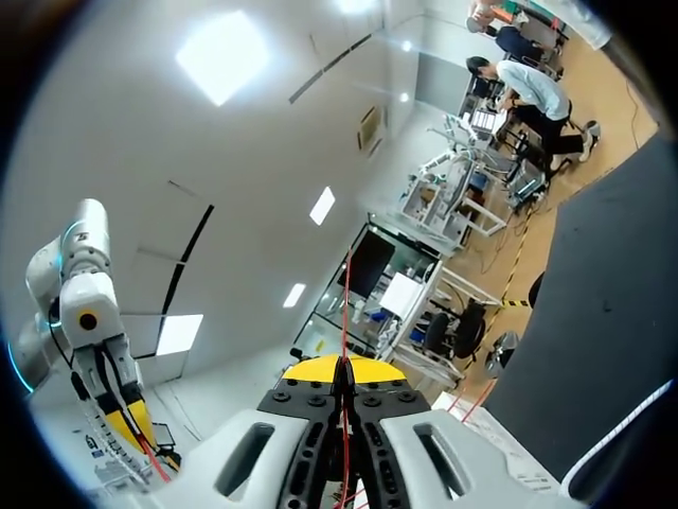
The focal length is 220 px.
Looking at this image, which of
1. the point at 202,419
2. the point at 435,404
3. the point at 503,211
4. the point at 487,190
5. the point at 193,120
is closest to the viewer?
the point at 435,404

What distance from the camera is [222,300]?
100.47 inches

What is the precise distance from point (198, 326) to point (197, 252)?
105.0cm

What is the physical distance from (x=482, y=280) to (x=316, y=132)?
9.018 ft

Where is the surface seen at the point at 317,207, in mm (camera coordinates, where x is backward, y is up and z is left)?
(-3596, 853, 448)

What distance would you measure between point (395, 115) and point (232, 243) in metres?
4.272

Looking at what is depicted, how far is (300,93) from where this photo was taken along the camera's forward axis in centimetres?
180.5

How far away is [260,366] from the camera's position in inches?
155.94

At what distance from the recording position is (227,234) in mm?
2087

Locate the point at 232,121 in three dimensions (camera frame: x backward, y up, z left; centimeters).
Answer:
(-138.2, 110.7, 90.1)

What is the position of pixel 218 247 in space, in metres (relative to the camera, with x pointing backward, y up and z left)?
(-2.067, 0.120, 1.310)

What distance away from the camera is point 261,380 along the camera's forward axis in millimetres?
3508

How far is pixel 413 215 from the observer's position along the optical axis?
441.8 centimetres

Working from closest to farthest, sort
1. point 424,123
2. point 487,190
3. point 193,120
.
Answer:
point 193,120
point 487,190
point 424,123

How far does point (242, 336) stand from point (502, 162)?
4671mm

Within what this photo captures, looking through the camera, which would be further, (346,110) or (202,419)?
(346,110)

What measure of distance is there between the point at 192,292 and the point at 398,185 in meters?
4.402

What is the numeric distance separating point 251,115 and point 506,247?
2.899 metres

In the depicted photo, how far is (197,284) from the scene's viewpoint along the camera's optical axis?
1990 mm

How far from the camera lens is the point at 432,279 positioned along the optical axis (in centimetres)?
170.6

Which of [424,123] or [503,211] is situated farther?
[424,123]

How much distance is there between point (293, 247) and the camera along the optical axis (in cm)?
361.5

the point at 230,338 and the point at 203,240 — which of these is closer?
the point at 203,240
